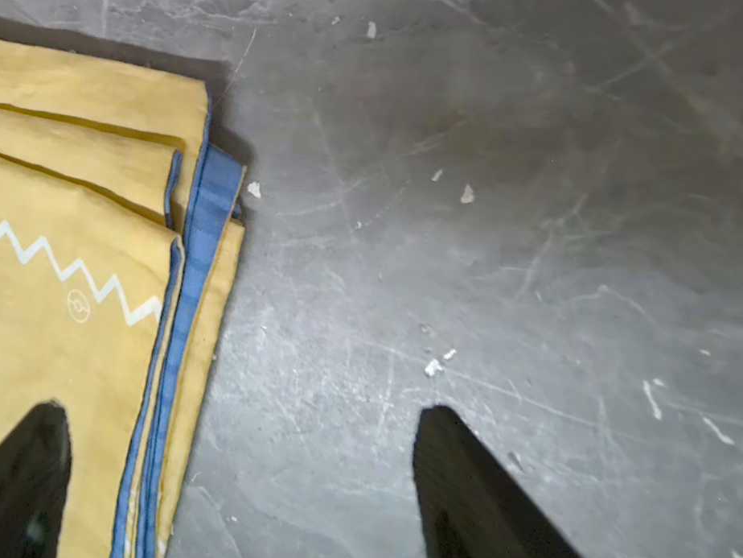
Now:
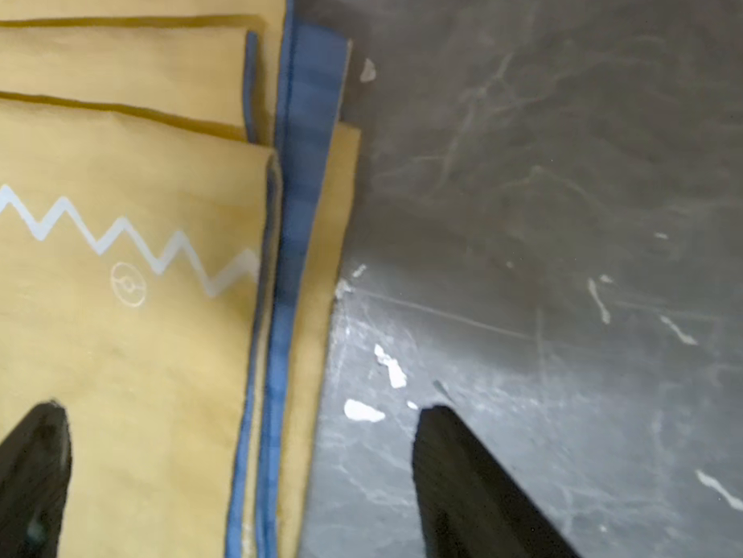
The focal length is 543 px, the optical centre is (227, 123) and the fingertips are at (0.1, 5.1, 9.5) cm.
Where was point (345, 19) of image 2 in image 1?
[450, 153]
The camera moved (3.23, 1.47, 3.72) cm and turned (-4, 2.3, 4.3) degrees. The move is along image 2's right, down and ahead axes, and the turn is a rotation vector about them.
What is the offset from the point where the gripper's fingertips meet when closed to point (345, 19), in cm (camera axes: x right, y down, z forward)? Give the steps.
Same point in image 1: (450, 153)
Lens distortion: small
With the camera's turn undone = (450, 153) rotated by (4, -2.3, -4.3) degrees = (425, 99)
Disparity in x = 425 − 345 = 80 px
Pixels from centre = 425 − 227 = 198 px
Depth = (focal length × move right − pixels from centre × move ahead) ÷ disparity = (543 × 3.23 − 198 × 3.72) ÷ 80 = (1753.89 − 736.56) ÷ 80 = 1017.33 ÷ 80 = 12.7 cm
Right of the camera = (x − centre x) × depth ÷ focal length = (345 − 227) × 12.7 ÷ 543 = 2.8 cm
Down from the camera = (y − centre y) × depth ÷ focal length = (19 − 123) × 12.7 ÷ 543 = -2.4 cm
From the fingertips = (right, down, depth) − fingertips = (2.8, -2.4, 12.7) − (0.1, 5.1, 9.5) = (2.7, -7.5, 3.2) cm
Would the fingertips close on that exact spot? no
